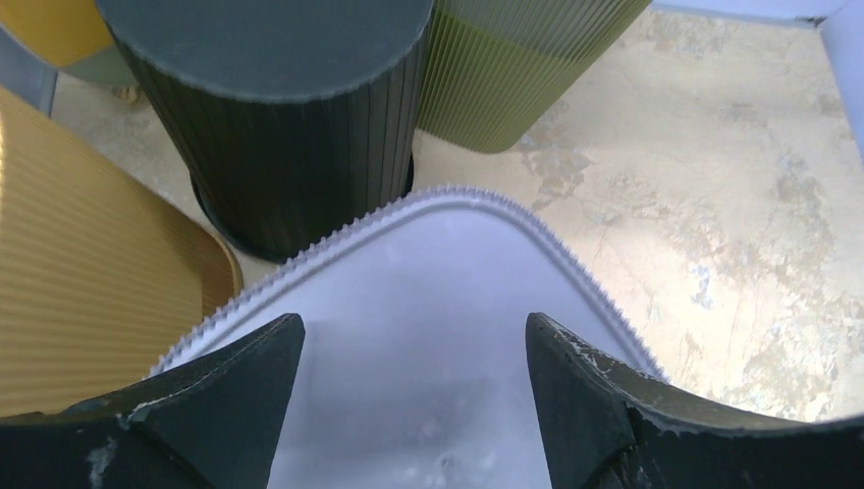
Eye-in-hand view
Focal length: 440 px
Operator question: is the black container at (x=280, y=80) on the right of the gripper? No.
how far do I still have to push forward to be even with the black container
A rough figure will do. 13 cm.
